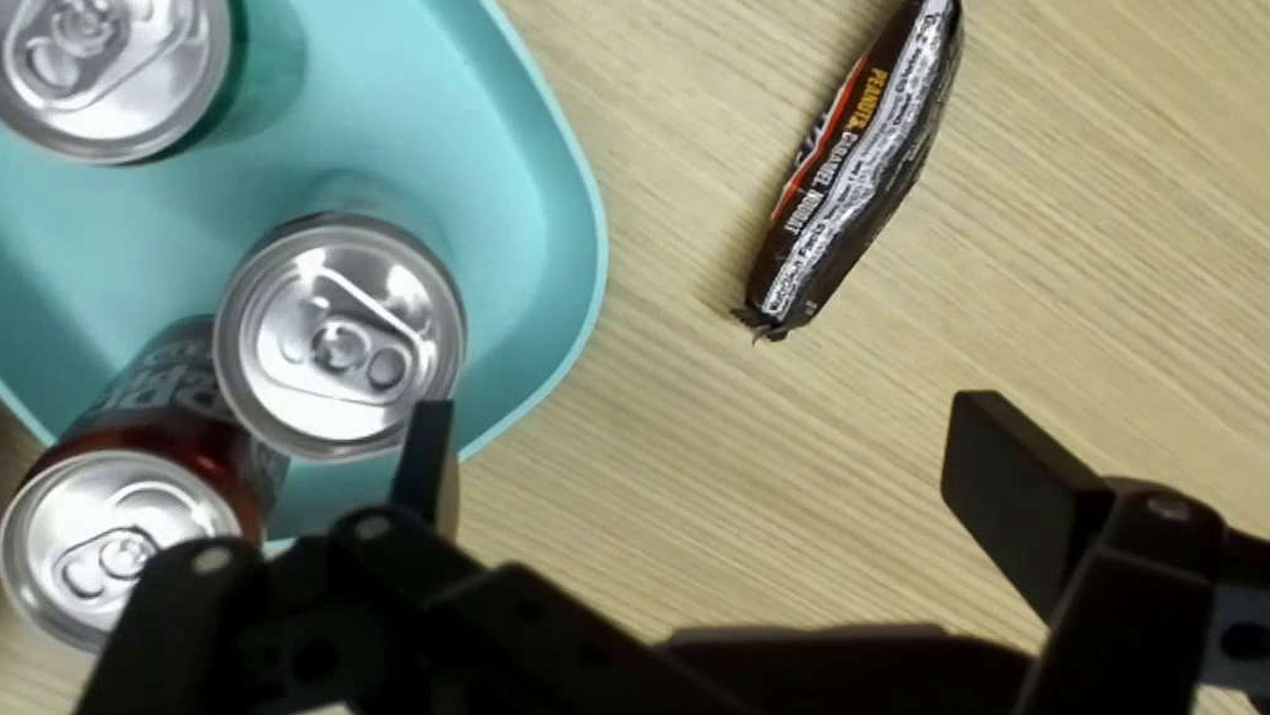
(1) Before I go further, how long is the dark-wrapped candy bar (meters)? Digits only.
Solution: 0.118
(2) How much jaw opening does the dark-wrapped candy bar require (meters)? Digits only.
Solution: 0.038
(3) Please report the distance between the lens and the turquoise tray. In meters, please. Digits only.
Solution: 0.283
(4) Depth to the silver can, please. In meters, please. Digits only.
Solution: 0.197
